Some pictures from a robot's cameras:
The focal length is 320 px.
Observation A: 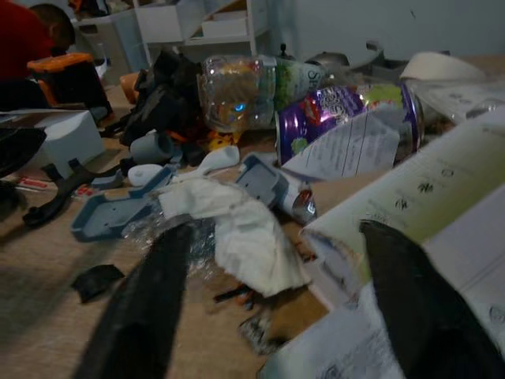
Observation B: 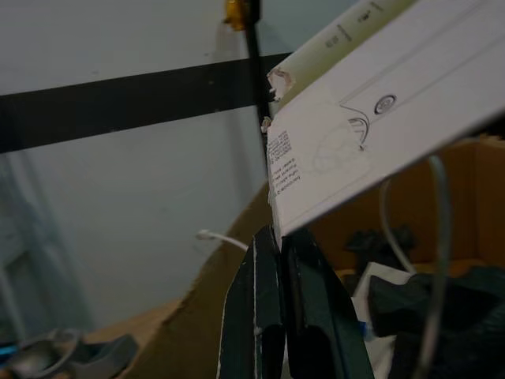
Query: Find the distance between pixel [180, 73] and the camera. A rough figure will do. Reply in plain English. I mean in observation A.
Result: Maybe 334 mm.
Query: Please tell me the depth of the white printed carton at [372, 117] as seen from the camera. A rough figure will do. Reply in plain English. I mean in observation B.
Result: I'd say 75 mm.
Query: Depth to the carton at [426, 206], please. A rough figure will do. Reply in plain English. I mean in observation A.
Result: Roughly 147 mm from the viewpoint.
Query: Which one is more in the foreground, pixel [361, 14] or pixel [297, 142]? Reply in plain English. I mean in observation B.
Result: Should be pixel [297, 142].
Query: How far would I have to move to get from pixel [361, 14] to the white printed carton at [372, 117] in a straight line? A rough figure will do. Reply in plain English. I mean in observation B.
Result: Close to 91 mm.
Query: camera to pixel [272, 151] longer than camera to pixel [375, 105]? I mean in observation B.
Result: Yep.
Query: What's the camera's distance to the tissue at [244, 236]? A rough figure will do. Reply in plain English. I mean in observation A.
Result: Estimated at 182 mm.
